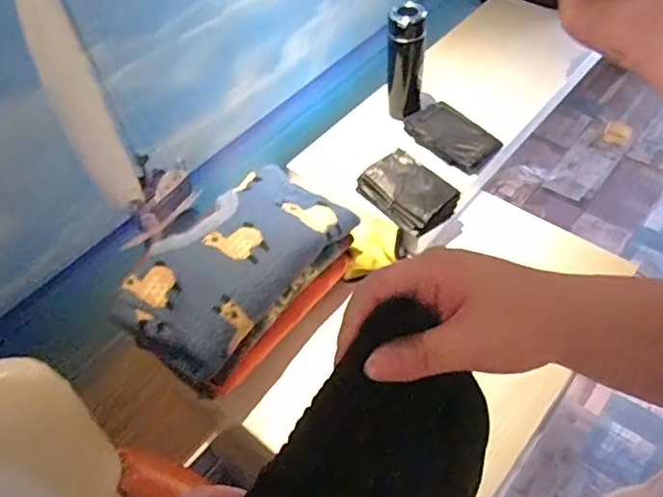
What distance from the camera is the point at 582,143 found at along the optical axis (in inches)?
85.58

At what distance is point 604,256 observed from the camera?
3.304 feet

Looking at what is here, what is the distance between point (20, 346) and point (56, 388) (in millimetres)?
204

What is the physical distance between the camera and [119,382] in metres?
1.292

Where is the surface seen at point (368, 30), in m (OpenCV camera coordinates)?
(0.074, -0.434, 1.147)

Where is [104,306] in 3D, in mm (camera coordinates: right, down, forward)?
(-364, 94, 926)

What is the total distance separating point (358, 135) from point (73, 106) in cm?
53.3

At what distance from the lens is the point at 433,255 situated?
0.306 meters

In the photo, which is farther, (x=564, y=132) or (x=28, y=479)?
(x=564, y=132)

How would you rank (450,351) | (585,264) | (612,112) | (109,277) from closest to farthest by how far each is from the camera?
(450,351) → (109,277) → (585,264) → (612,112)

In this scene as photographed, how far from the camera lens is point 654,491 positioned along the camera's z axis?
10.11 inches

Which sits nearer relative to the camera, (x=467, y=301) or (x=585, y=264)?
(x=467, y=301)

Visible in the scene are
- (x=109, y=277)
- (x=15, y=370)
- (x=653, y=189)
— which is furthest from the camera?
(x=653, y=189)

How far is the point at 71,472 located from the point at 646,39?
114.5 centimetres

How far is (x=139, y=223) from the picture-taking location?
0.921 metres

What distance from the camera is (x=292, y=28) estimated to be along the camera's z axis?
1011 millimetres

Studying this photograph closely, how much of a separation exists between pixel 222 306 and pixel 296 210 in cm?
18.6

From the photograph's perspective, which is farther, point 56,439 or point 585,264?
point 585,264

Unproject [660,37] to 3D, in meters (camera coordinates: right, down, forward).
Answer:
(0.574, -0.369, 1.006)

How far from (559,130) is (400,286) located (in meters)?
2.106

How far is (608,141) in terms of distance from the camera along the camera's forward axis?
2.158 meters

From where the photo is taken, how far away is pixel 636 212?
1990mm

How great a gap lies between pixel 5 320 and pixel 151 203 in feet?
0.891
